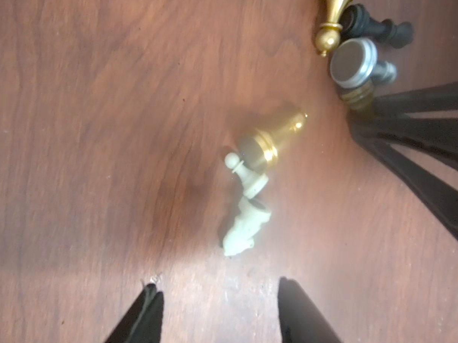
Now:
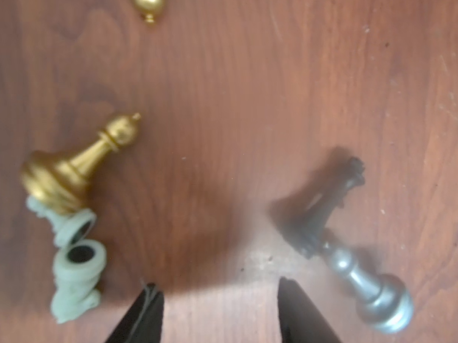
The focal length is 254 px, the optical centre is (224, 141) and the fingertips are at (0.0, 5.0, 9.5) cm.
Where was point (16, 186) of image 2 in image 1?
[213, 147]
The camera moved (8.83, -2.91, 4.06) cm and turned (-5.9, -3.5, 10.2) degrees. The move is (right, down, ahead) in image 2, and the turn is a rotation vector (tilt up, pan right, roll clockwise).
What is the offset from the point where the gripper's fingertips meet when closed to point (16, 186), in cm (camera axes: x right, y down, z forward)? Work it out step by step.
In image 1: (213, 147)
Lens distortion: small
With the camera's turn undone = (213, 147) rotated by (5.9, 3.5, -10.2) degrees = (227, 121)
Parallax in x = 227 − 16 = 211 px
Pixels from centre = 227 − 224 = 3 px
Depth = (focal length × move right − pixels from centre × move ahead) / parallax = (254 × 8.83 − 3 × 4.06) / 211 = (2242.82 − 12.18) / 211 = 2230.64 / 211 = 10.6 cm
Right of the camera ≈ -8.7 cm
Down from the camera ≈ 1.7 cm
Offset = (right, down, depth) − fingertips = (-8.7, 1.7, 10.6) − (0.0, 5.0, 9.5) = (-8.7, -3.3, 1.1) cm
Between the fingers? no
